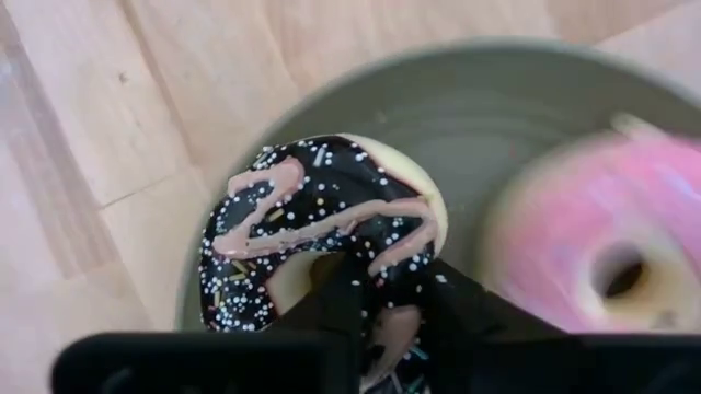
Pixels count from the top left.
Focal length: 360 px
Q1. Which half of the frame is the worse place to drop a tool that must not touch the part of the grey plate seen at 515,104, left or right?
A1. right

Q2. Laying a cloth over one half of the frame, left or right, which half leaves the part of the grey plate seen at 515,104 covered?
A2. right

